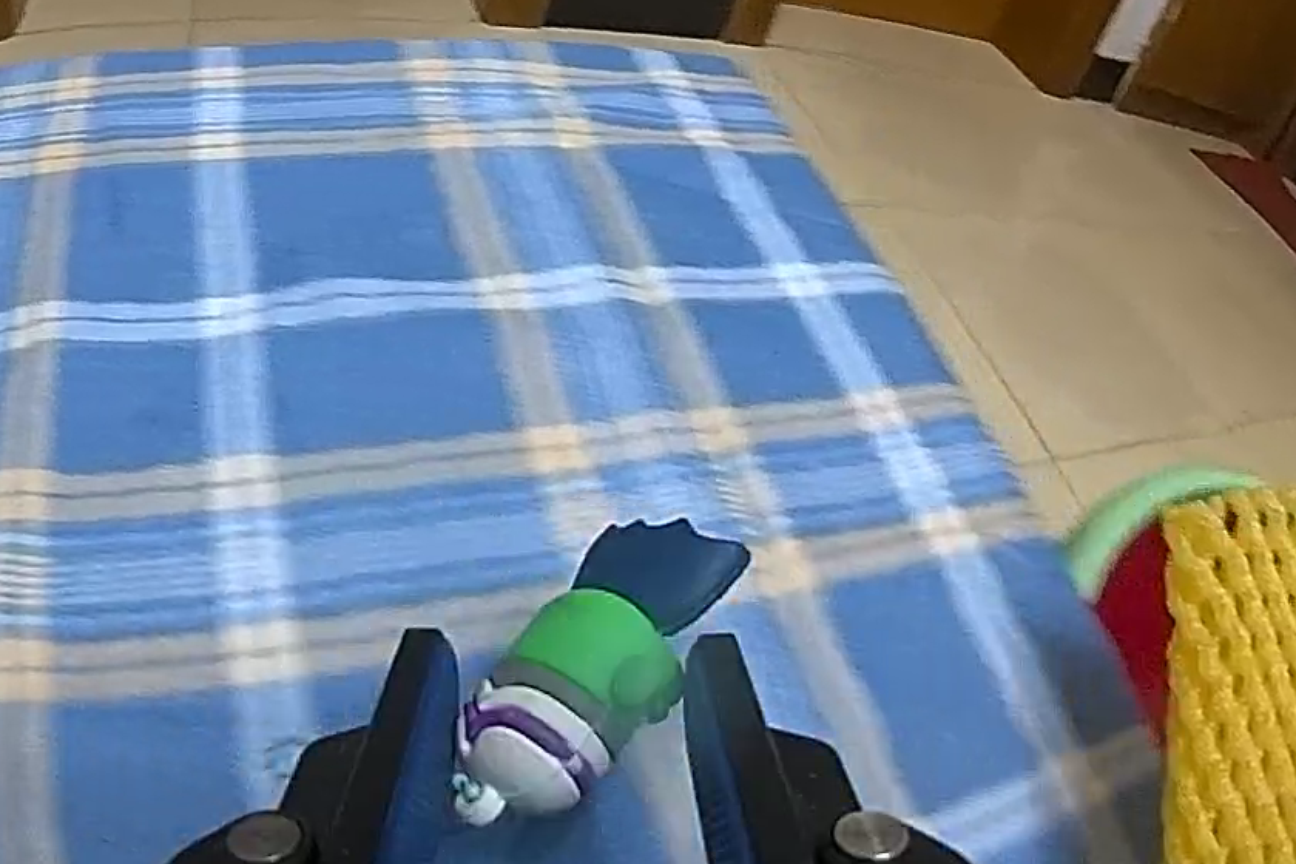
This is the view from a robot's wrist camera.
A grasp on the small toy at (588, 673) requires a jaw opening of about 2.0 centimeters.
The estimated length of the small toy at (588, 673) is 4.8 centimeters.
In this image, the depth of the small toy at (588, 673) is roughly 11.0 centimeters.
